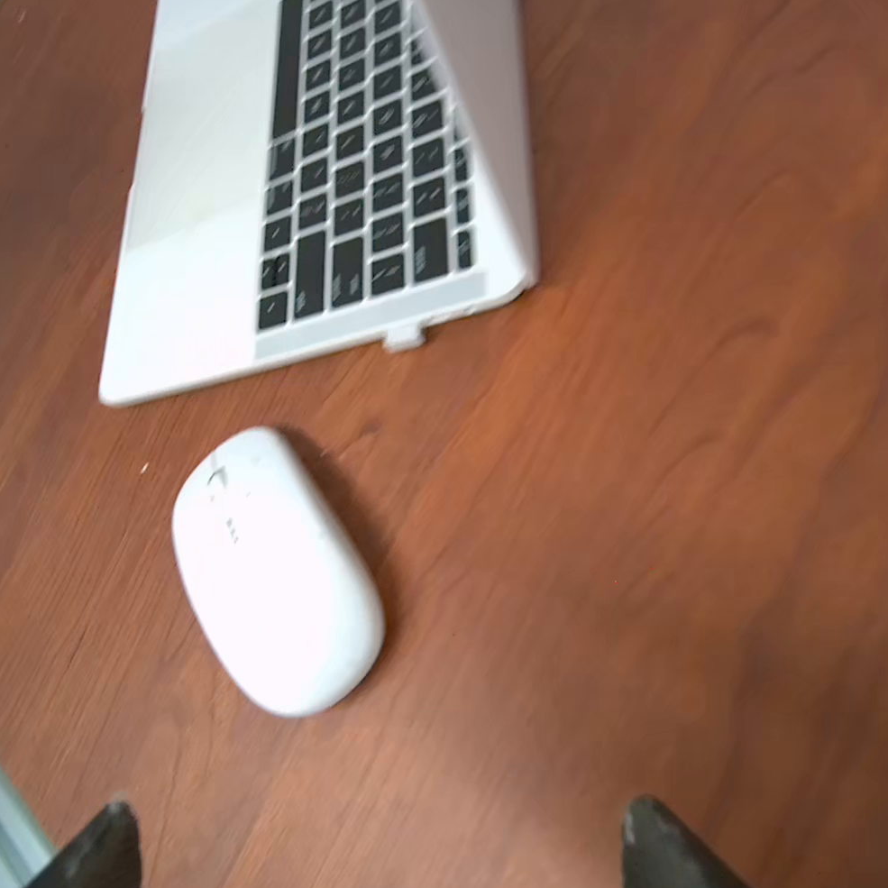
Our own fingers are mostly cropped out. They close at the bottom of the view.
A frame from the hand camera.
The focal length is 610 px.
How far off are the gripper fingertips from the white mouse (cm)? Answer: 12.6 cm
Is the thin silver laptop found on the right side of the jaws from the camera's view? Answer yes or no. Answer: no
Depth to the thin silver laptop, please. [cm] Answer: 28.0 cm
